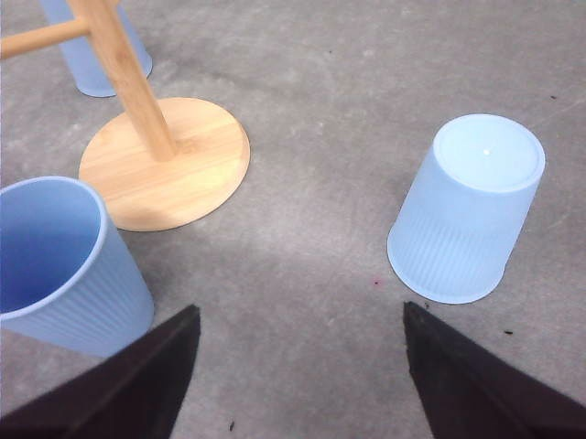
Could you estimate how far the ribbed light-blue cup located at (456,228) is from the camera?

0.236 m

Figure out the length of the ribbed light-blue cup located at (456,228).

0.127 m

